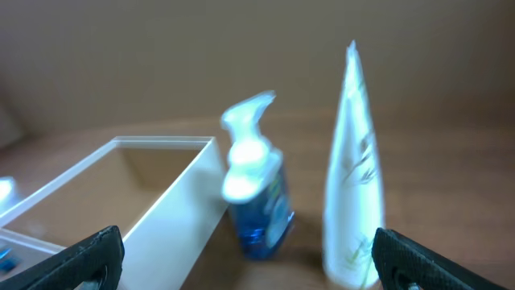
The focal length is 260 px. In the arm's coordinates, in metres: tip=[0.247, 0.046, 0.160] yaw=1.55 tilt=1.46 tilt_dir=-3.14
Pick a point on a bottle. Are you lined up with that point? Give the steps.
Bottle: pixel (254, 188)
Going straight down, the gripper lands: below the image
Error right in the image ≈ -0.018 m
Error up in the image ≈ 0.124 m
Image right, in the arm's axes = (cos(yaw), sin(yaw)) = (cos(1.55), sin(1.55)) = (0.021, 1.000)
Image up, in the arm's axes = (-sin(yaw), cos(yaw)) = (-1.000, 0.021)
Move = error right · image right + error up · image up = -0.018 · (0.021, 1.000) + 0.124 · (-1.000, 0.021) = (-0.124, -0.015) m
New position = tip + move = (0.247, 0.046) + (-0.124, -0.015) = (0.123, 0.031) m
Distance to move = √((-0.124)² + (-0.015)²) = 0.125 m
Lined up (within 0.02 m)? 0.125 ≥ 0.02, so no
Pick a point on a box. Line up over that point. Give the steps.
Box: pixel (142, 186)
Going straight down, the gripper lands: below the image
Error right in the image ≈ -0.235 m
Error up in the image ≈ 0.279 m
Image right, in the arm's axes = (cos(yaw), sin(yaw)) = (cos(1.55), sin(1.55)) = (0.021, 1.000)
Image up, in the arm's axes = (-sin(yaw), cos(yaw)) = (-1.000, 0.021)
Move = error right · image right + error up · image up = -0.235 · (0.021, 1.000) + 0.279 · (-1.000, 0.021) = (-0.284, -0.229) m
New position = tip + move = (0.247, 0.046) + (-0.284, -0.229) = (-0.037, -0.183) m
Distance to move = √((-0.284)² + (-0.229)²) = 0.365 m
Lined up before moving (within 0.02 m)? 0.365 ≥ 0.02, so no
